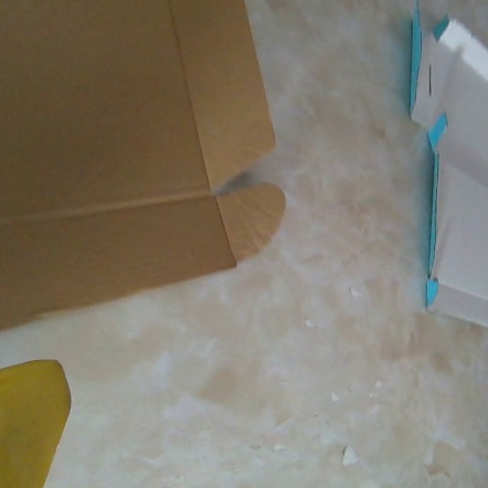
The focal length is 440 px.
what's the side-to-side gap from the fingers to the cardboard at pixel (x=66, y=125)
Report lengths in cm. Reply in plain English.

The off-center distance of the cardboard at pixel (x=66, y=125) from the gripper centerline is 11.6 centimeters to the left.

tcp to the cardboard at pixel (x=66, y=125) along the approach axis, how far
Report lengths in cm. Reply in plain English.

In the pointing direction, the distance still to close between the jaws and the cardboard at pixel (x=66, y=125) is 16.2 centimeters.

